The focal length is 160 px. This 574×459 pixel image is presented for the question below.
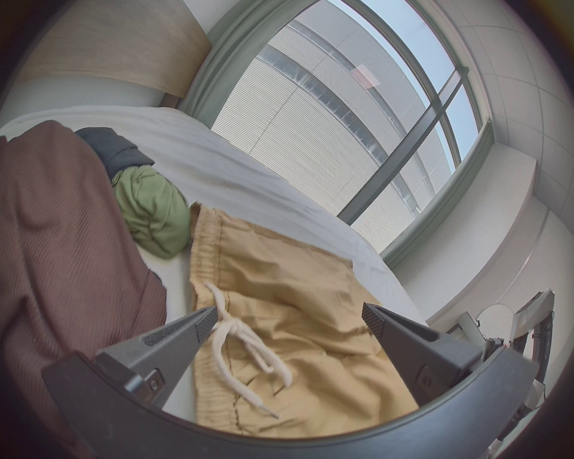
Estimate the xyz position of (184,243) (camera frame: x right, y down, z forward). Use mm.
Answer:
(-120, 16, 164)

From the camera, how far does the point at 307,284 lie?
17.1 centimetres

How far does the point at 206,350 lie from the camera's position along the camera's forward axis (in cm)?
9.5

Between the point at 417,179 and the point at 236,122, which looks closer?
the point at 236,122

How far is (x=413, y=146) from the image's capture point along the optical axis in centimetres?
104.6

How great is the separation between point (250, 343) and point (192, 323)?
0.235ft

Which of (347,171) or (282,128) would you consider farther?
(347,171)

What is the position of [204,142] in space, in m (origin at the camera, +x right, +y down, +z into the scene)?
(-0.315, -0.334, 0.507)

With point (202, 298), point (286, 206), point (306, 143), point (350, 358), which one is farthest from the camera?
point (306, 143)

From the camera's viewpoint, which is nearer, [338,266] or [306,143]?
[338,266]

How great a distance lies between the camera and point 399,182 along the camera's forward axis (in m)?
1.299

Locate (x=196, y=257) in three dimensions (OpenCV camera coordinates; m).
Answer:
(-0.089, 0.027, 0.140)

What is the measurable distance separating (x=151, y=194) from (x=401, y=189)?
6.051 feet

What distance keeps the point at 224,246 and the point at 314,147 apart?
47.28 inches

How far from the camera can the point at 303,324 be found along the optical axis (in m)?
0.160

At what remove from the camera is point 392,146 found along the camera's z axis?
1175 mm

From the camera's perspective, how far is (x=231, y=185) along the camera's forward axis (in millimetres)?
381

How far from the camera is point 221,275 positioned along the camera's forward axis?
141 millimetres

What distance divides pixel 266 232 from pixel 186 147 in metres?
0.358

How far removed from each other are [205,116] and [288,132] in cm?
58.0

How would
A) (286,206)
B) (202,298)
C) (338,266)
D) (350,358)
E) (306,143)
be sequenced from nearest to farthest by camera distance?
(202,298) < (350,358) < (338,266) < (286,206) < (306,143)

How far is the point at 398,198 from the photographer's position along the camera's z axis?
54.90 inches

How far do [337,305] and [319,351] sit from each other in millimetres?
67
